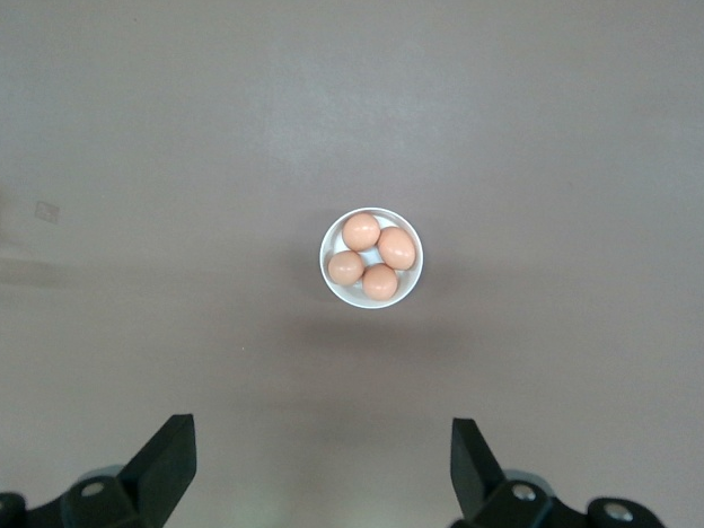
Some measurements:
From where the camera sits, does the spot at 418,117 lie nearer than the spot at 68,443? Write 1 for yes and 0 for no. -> 1
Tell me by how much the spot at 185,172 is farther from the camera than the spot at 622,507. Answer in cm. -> 44.9 centimetres
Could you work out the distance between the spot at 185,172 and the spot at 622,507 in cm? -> 54.8 centimetres
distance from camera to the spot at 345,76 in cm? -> 51.6 centimetres
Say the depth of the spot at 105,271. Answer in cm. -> 57.1 centimetres
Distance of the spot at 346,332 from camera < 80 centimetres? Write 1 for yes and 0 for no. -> 1
